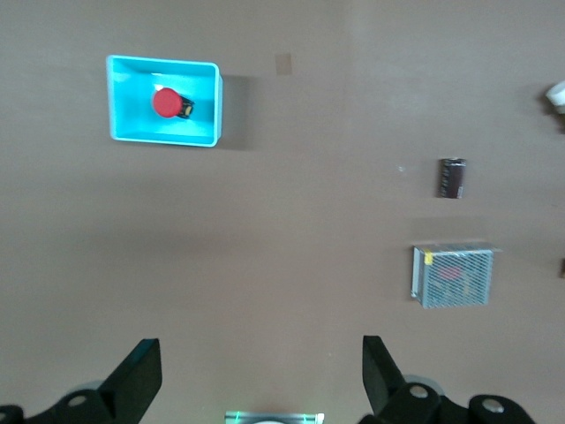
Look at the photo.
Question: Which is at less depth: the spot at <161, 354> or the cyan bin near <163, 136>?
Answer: The cyan bin near <163, 136>.

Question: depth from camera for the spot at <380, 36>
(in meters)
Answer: Approx. 0.502 m.

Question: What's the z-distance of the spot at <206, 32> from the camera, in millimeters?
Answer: Approx. 501 mm.

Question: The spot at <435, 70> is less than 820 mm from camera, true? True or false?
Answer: True.

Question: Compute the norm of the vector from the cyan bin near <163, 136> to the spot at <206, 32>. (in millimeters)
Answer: Approx. 166 mm.

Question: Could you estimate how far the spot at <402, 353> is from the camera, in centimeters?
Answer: Approx. 64.2 cm.

